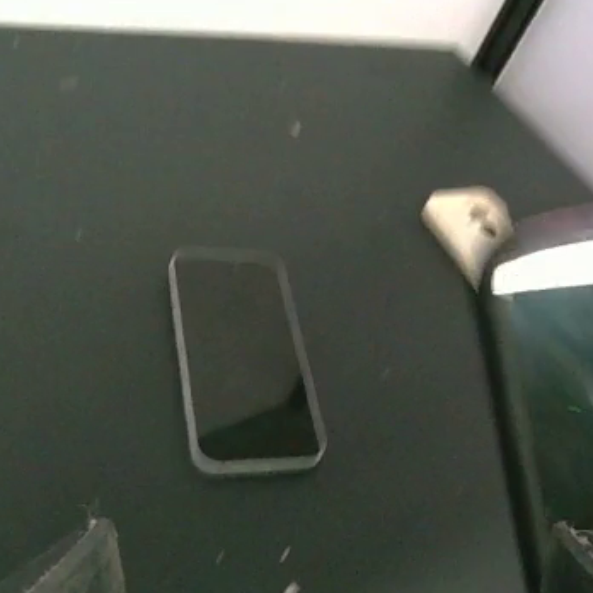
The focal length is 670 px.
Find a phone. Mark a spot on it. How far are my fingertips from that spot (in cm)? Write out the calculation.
Where the fingertips would meet: at (333, 567), depth ≈ 9.6 cm
Phone: at (249, 397), depth ≈ 36.4 cm
Forward = object depth - fingertip depth = 36.4 - 9.6 = 26.8 cm
Right of the fingertips ≈ -4.4 cm
Down from the fingertips ≈ 0.1 cm
Straight-line distance = sqrt(forward^2 + right^2 + down^2) = sqrt(26.8^2 + (-4.4)^2 + 0.1^2) = 27.2 cm
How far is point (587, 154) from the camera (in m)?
0.76
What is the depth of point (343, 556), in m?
0.33
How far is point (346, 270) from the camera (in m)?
0.47
